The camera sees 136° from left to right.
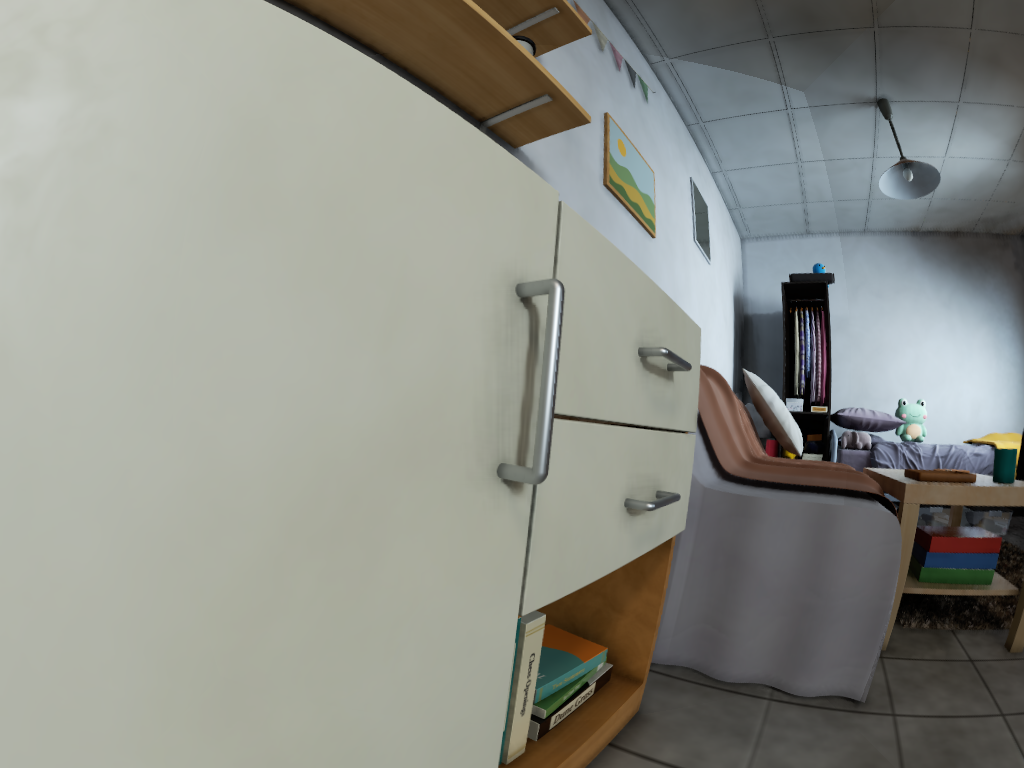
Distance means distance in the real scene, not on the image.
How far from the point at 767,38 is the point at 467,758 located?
8.858 feet

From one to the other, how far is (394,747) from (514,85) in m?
0.999

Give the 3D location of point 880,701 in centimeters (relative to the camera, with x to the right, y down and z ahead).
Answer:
(76.2, 65.7, 48.0)

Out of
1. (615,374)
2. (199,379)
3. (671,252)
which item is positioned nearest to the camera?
(199,379)

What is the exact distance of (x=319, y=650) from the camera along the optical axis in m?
0.170

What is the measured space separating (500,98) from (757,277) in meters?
3.699

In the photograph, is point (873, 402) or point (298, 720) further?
point (873, 402)

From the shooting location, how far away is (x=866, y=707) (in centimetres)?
47.9

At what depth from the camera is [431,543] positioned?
0.229 metres

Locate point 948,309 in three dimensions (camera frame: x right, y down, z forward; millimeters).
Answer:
(3805, -649, 2346)

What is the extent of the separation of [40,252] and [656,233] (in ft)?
6.346

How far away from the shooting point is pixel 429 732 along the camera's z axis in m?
0.222

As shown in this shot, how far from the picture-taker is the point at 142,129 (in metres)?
0.103

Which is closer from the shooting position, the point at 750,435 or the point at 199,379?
the point at 199,379

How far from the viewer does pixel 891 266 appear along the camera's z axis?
2729mm

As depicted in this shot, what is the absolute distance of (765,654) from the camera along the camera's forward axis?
0.667 metres

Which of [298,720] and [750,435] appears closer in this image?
[298,720]

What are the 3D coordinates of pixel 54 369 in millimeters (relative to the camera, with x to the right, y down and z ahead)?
(-157, -5, 88)

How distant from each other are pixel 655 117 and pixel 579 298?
2.084 m

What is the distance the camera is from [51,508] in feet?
0.278

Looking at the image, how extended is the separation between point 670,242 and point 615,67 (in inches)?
33.89

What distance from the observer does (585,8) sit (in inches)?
51.40

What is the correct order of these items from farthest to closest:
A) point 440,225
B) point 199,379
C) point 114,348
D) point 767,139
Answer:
1. point 767,139
2. point 440,225
3. point 199,379
4. point 114,348
